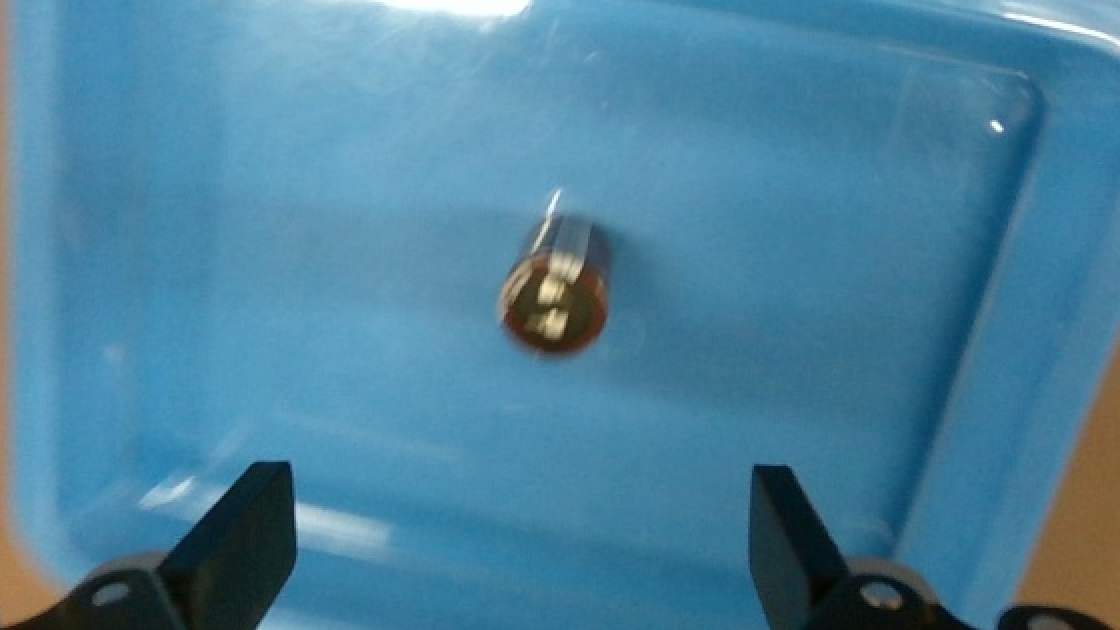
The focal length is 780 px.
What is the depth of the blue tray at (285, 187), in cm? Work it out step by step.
True size: about 33.0 cm
Opposite edges: (10, 198), (1093, 394)
Size in pixels = sqrt((1093 - 10)^2 + (394 - 198)^2) = 1101 px
Depth = focal length * true size / size in pixels = 780 * 33.0 / 1101 = 23.4 cm
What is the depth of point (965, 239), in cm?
24.1
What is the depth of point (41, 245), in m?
0.241
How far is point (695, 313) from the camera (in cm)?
25.4
